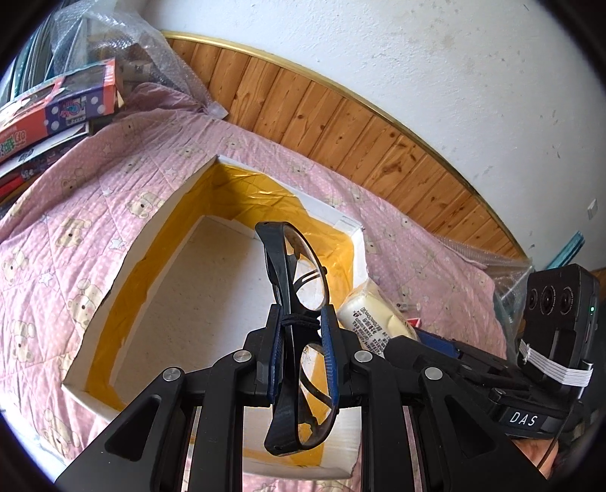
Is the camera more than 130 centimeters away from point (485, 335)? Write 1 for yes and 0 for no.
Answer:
0
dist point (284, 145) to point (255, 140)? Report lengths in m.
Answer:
0.093 meters
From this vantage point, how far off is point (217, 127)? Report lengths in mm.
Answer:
526 millimeters
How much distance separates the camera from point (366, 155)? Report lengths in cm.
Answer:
59.1 centimeters
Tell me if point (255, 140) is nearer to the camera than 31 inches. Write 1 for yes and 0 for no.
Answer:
1
